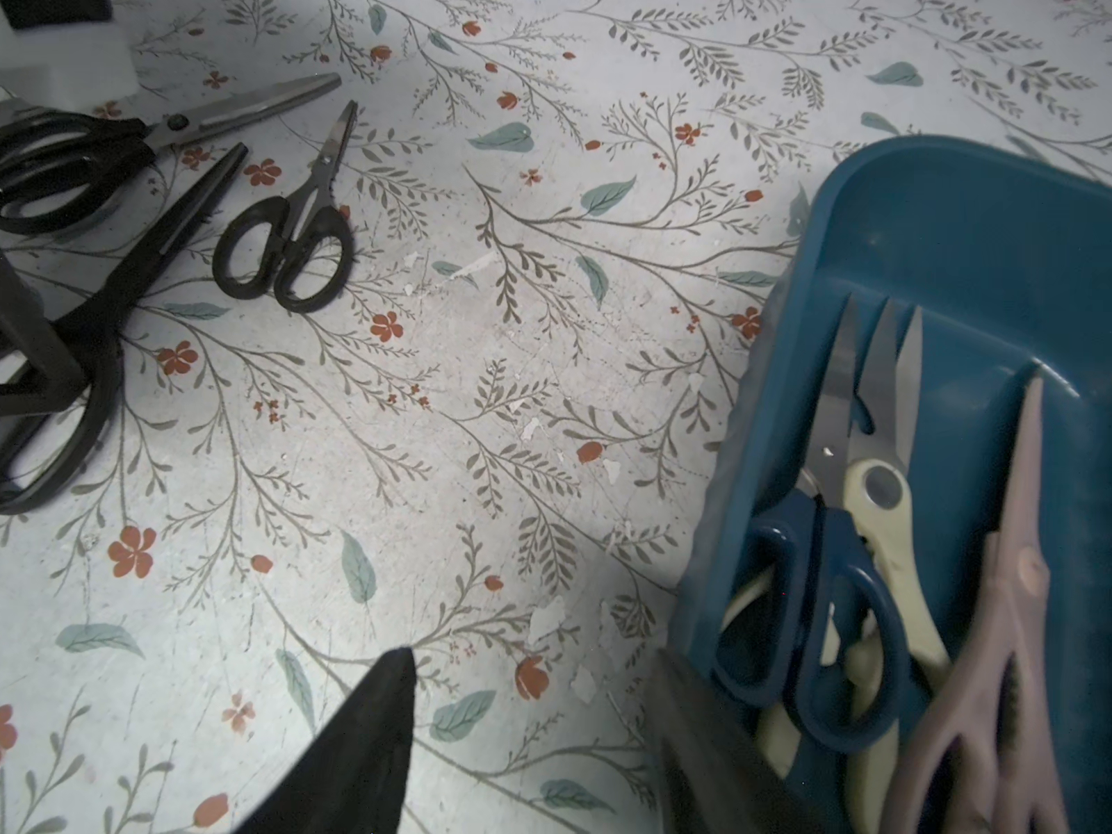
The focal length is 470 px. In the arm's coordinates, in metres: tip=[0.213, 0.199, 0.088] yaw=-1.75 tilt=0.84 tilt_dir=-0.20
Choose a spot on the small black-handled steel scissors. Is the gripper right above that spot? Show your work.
Small black-handled steel scissors: at (287, 253)
Spot straight below the gripper: (534, 646)
Offset right in the picture ≈ -0.115 m
Offset up in the picture ≈ 0.151 m
Picture right, in the arm's axes = (cos(yaw), sin(yaw)) = (cos(-1.75), sin(-1.75)) = (-0.178, -0.984)
Picture up, in the arm's axes = (-sin(yaw), cos(yaw)) = (0.984, -0.178)
Move = offset right × picture right + offset up × picture up = -0.115 × (-0.178, -0.984) + 0.151 × (0.984, -0.178) = (0.169, 0.086) m
Target = tip + move = (0.213, 0.199) + (0.169, 0.086) = (0.382, 0.285) m
Length of the move = √(0.169² + 0.086²) = 0.190 m
Lined up (within 0.02 m)? 0.190 ≥ 0.02, so no
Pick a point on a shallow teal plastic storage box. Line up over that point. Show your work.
Shallow teal plastic storage box: at (1051, 270)
Spot straight below the gripper: (534, 646)
Offset right in the picture ≈ 0.191 m
Offset up in the picture ≈ 0.123 m
Picture right, in the arm's axes = (cos(yaw), sin(yaw)) = (cos(-1.75), sin(-1.75)) = (-0.178, -0.984)
Picture up, in the arm's axes = (-sin(yaw), cos(yaw)) = (0.984, -0.178)
Move = offset right × picture right + offset up × picture up = 0.191 × (-0.178, -0.984) + 0.123 × (0.984, -0.178) = (0.087, -0.210) m
Target = tip + move = (0.213, 0.199) + (0.087, -0.210) = (0.300, -0.011) m
Length of the move = √(0.087² + (-0.210)²) = 0.227 m
Lined up already (within 0.02 m)? 0.227 ≥ 0.02, so no
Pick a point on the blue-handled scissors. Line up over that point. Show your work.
Blue-handled scissors: at (805, 528)
Spot straight below the gripper: (534, 646)
Offset right in the picture ≈ 0.092 m
Offset up in the picture ≈ 0.037 m
Picture right, in the arm's axes = (cos(yaw), sin(yaw)) = (cos(-1.75), sin(-1.75)) = (-0.178, -0.984)
Picture up, in the arm's axes = (-sin(yaw), cos(yaw)) = (0.984, -0.178)
Move = offset right × picture right + offset up × picture up = 0.092 × (-0.178, -0.984) + 0.037 × (0.984, -0.178) = (0.020, -0.097) m
Target = tip + move = (0.213, 0.199) + (0.020, -0.097) = (0.233, 0.102) m
Length of the move = √(0.020² + (-0.097)²) = 0.099 m
Lined up already (within 0.02 m)? 0.099 ≥ 0.02, so no
